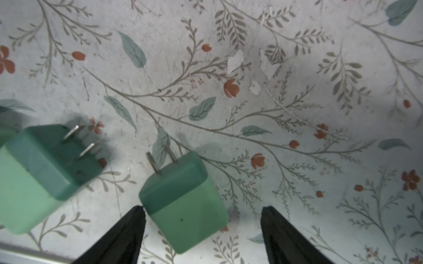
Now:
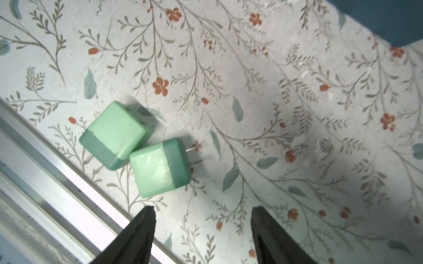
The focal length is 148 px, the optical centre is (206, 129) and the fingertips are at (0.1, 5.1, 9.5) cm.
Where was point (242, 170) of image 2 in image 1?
[172, 133]
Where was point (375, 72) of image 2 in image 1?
out of view
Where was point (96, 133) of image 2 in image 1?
out of view
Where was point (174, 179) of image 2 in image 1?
[51, 190]
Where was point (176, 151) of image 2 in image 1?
[31, 149]
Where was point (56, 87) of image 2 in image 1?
out of view
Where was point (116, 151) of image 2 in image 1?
out of view
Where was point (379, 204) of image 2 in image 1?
[359, 103]
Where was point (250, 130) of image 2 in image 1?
[163, 73]
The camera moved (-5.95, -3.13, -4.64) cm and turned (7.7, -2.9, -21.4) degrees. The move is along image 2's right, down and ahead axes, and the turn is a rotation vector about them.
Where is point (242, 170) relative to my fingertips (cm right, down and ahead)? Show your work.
Same point in image 1: (172, 133)
Lens distortion: small
With the camera's turn undone = (172, 133) rotated by (-7.7, 2.9, 21.4) degrees = (177, 141)
Parallax in x = 177 - 242 = -65 px
Pixels from centre = 177 - 206 = -29 px
Depth = (focal length × move right - pixels from centre × move ahead) / parallax = (148 × (-5.95) - (-29) × (-4.64)) / (-65) = (-880.6 - 134.56) / (-65) = -1015.16 / (-65) = 15.6 cm
Right of the camera ≈ 3.8 cm
Down from the camera ≈ 4.0 cm
From the fingertips = (right, down, depth) - fingertips = (3.8, 4.0, 15.6) - (0.1, 5.1, 9.5) = (3.7, -1.1, 6.1) cm
If I closed now, would that point be between the fingertips? no
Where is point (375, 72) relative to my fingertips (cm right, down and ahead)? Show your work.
Same point in image 1: out of view, so can't triangulate
Estimated depth ≈ 16.4 cm
Right of the camera ≈ 18.8 cm
Down from the camera ≈ -5.9 cm
From the fingertips = (right, down, depth) - fingertips = (18.8, -5.9, 16.4) - (0.1, 5.1, 9.5) = (18.7, -11.0, 6.9) cm
If I closed now, would that point be between the fingertips? no
